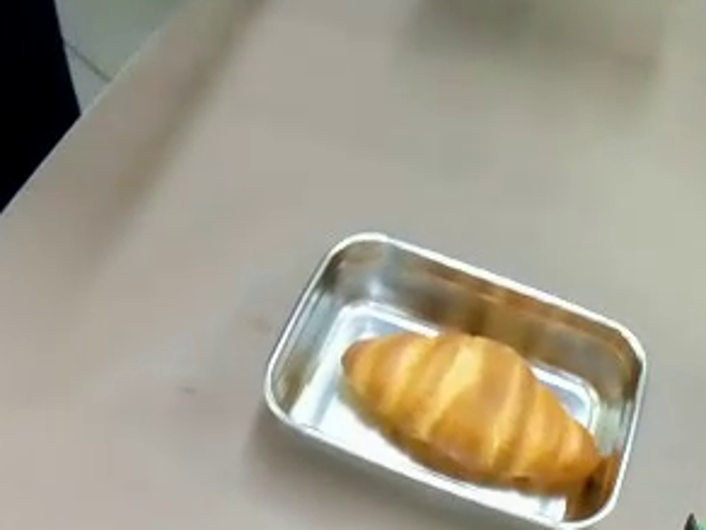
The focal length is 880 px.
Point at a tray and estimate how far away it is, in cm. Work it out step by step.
Position in the image: (378, 286)
Endpoints: (289, 320), (630, 444)
Apparent span = √((630 - 289)² + (444 - 320)²) = 363 px
Actual span ≈ 19.2 cm
Distance = focal length · actual span / apparent span = 880 · 19.2 / 363 = 46.5 cm
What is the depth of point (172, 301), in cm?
50.3
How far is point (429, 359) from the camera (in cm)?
46.4
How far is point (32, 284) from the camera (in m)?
0.494
